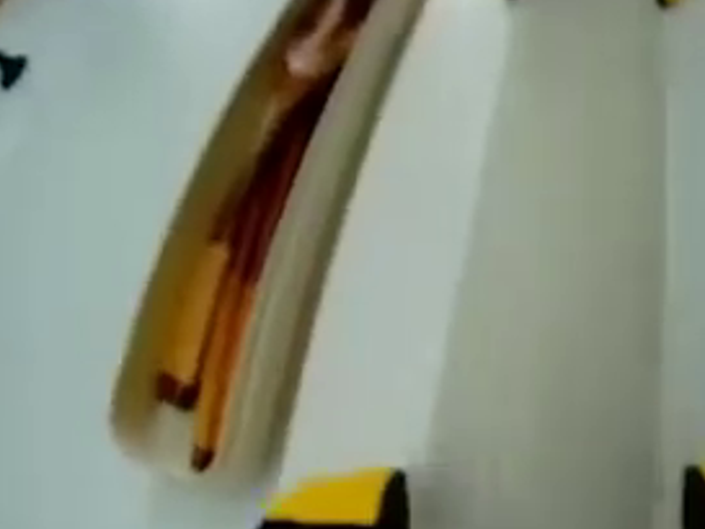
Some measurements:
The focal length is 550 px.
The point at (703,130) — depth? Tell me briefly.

From where the picture was taken, the point at (703,130) is about 5.5 in away.

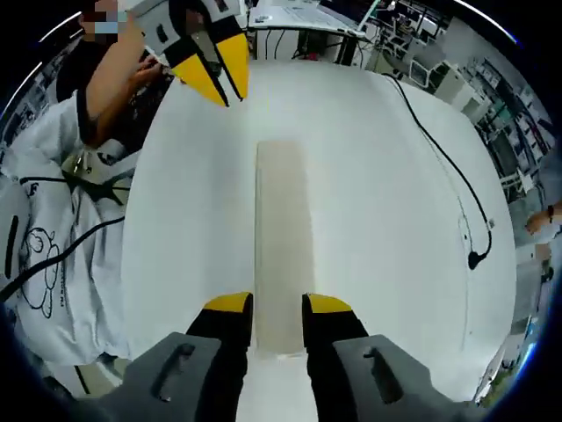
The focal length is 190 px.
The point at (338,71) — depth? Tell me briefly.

From where the picture was taken, the point at (338,71) is about 14.1 in away.

